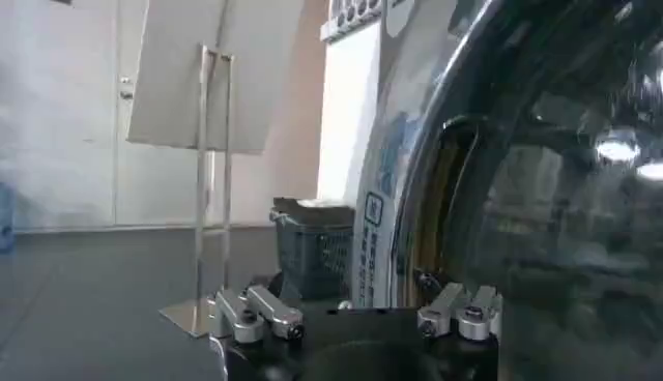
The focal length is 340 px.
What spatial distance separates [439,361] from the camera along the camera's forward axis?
121 mm

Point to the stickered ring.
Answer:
(371, 238)

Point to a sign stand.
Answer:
[202, 178]
